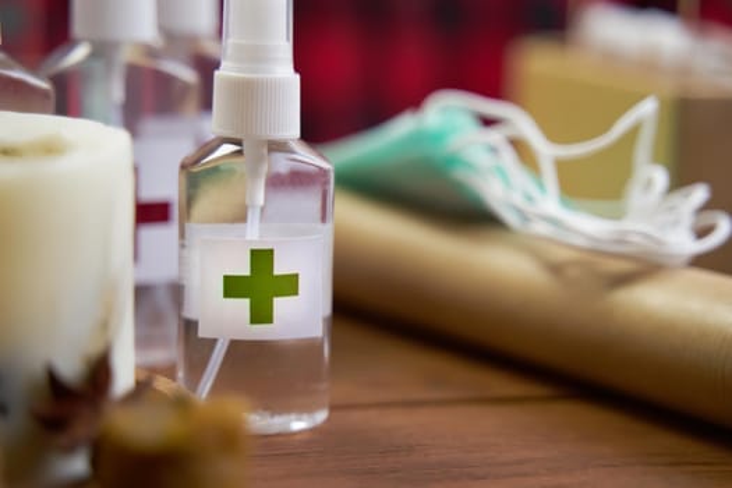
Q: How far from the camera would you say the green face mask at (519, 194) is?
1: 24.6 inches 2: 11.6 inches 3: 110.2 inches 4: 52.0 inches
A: 1: 24.6 inches
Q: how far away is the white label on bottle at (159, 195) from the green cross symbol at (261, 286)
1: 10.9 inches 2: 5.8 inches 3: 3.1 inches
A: 3: 3.1 inches
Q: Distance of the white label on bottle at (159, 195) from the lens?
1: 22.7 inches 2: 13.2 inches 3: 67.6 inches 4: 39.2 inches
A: 1: 22.7 inches
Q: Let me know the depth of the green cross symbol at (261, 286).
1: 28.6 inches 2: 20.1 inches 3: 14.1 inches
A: 2: 20.1 inches
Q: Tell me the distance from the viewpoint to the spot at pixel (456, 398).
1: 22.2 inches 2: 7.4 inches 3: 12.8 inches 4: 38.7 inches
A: 1: 22.2 inches
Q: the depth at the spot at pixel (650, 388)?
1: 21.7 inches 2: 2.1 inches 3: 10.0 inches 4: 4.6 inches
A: 1: 21.7 inches
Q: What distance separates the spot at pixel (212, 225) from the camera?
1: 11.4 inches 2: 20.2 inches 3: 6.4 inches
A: 2: 20.2 inches
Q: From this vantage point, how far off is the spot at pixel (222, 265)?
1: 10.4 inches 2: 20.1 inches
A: 2: 20.1 inches
